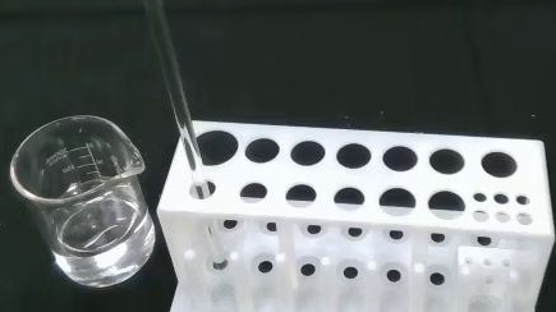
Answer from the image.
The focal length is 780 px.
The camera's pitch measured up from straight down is 39°.
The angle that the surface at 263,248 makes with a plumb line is 85°.
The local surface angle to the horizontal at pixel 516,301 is 83°.
